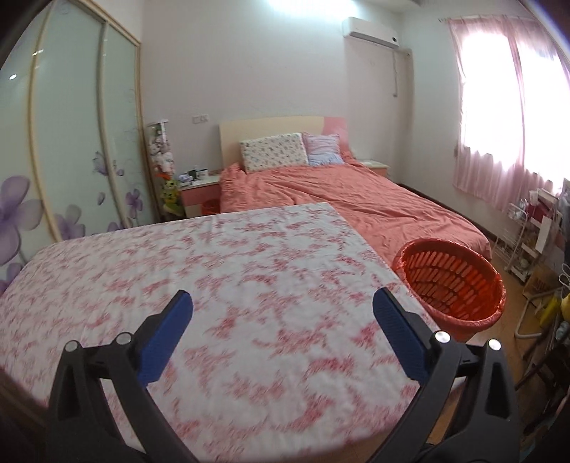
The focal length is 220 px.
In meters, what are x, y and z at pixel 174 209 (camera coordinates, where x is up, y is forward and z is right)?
(0.254, 2.134, -1.174)

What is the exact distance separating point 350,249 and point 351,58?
9.210 feet

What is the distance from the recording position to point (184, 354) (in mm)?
226

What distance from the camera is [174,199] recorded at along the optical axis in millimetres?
2114

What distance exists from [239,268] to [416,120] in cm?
321.1

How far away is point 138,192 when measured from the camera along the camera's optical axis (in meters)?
1.76

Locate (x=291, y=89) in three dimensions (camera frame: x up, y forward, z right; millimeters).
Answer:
(1594, 2070, 85)

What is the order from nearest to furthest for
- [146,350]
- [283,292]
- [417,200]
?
[146,350]
[283,292]
[417,200]

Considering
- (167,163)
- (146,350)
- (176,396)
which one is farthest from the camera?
(167,163)

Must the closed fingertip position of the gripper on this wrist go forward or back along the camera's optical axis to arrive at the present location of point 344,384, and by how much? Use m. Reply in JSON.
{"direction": "forward", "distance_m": 0.060}

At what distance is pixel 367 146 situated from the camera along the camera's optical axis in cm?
260.9

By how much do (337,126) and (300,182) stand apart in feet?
3.79

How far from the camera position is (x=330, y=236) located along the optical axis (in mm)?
471

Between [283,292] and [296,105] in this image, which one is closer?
[283,292]

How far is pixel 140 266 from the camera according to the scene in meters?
0.39

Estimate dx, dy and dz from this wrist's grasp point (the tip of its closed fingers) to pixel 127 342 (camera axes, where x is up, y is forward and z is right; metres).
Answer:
(-0.007, -0.070, -0.060)

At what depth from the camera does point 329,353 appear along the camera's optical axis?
0.23 m

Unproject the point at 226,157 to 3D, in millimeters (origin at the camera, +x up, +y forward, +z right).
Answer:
(784, 2145, -602)

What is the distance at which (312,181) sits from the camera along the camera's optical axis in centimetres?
176.3

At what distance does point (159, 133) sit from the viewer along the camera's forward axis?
5.864 feet

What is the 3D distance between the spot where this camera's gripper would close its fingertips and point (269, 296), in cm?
20.1

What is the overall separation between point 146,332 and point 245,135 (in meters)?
2.32

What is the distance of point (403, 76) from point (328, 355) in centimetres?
355.2

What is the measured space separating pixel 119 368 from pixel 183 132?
2464mm

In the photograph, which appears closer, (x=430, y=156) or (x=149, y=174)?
(x=149, y=174)

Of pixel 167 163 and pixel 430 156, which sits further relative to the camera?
pixel 430 156

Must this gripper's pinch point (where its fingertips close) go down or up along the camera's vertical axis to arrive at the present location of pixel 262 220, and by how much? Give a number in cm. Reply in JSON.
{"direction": "up", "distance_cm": 6.6}
